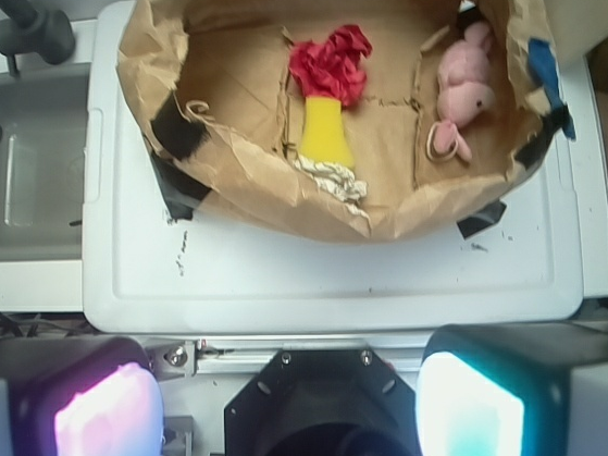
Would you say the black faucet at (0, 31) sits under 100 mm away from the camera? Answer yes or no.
no
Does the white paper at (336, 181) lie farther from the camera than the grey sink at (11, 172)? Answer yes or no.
no
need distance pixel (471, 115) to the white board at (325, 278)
about 164 mm
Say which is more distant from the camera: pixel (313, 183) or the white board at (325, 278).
the white board at (325, 278)
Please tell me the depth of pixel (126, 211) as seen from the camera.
about 284 mm
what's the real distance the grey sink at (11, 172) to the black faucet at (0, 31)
about 152 mm
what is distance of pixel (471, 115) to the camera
about 271 mm
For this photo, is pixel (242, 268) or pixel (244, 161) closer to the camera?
pixel (244, 161)
